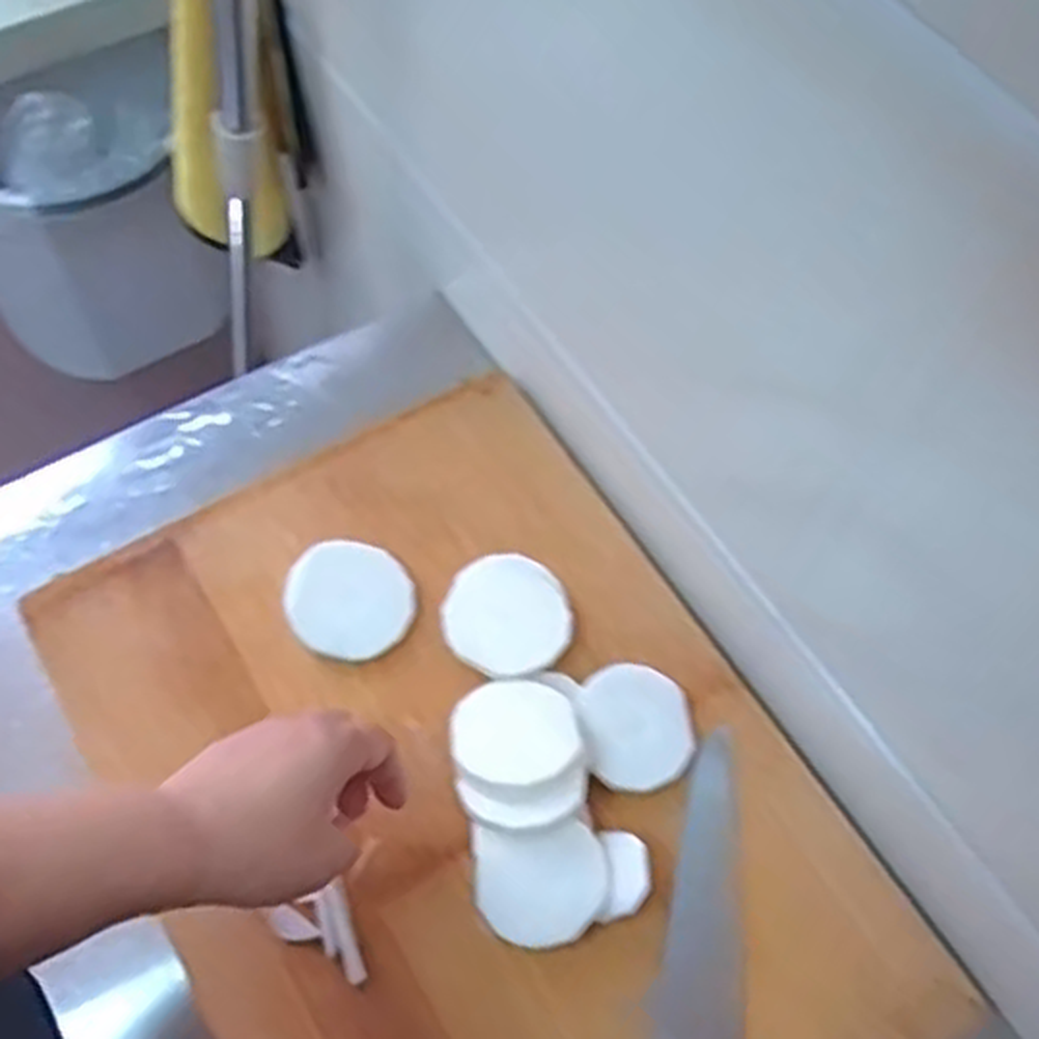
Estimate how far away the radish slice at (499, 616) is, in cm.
60.0
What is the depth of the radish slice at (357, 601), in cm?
59.9
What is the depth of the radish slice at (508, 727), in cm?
55.4
